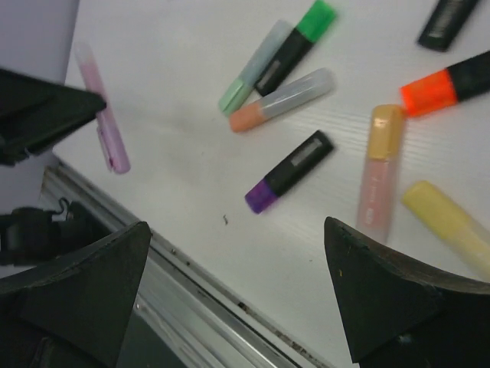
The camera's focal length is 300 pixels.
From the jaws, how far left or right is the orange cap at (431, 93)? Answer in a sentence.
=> The side offset from the fingertips to the orange cap at (431, 93) works out to 14.0 centimetres to the right.
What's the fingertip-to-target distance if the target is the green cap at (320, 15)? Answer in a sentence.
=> Measured at the fingertips, my distance to the green cap at (320, 15) is 23.1 centimetres.
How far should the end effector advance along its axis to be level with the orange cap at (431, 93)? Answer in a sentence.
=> Counting only the direction the gripper points, the orange cap at (431, 93) is ahead of the jaw tips by 11.0 centimetres.
